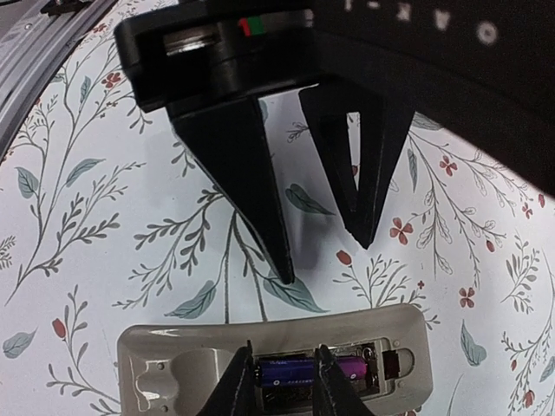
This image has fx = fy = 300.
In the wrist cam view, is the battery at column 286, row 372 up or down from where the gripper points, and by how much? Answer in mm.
down: 6mm

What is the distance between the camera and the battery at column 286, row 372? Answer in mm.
93mm

